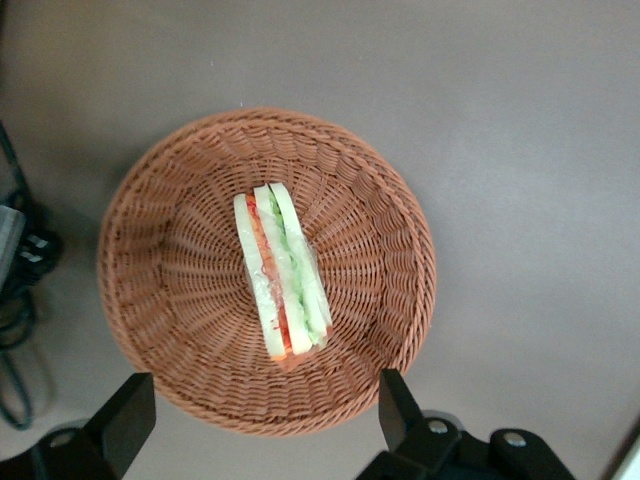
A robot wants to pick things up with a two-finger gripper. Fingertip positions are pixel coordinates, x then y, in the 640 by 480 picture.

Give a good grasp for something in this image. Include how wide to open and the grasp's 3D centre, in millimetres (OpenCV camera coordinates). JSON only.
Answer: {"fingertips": [[245, 338], [356, 294]], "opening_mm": 89, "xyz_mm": [-17, 52, 285]}

